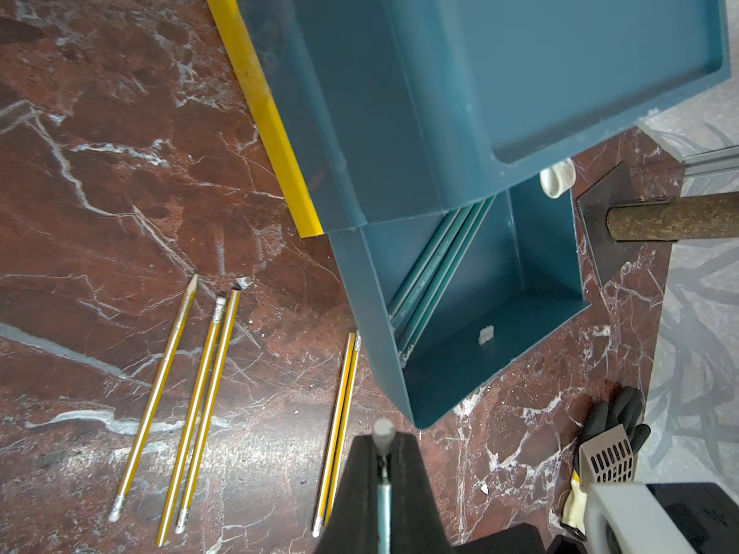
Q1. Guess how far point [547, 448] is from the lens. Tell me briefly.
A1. It's about 453 millimetres away.

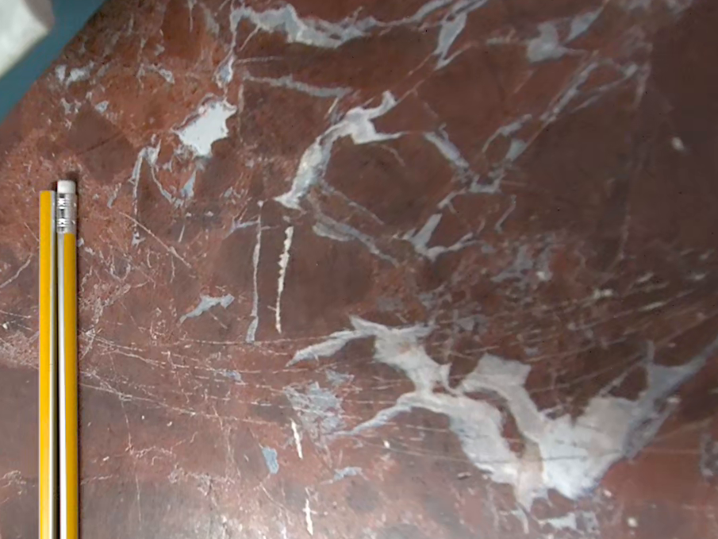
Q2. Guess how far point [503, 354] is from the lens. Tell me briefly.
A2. It's about 165 millimetres away.

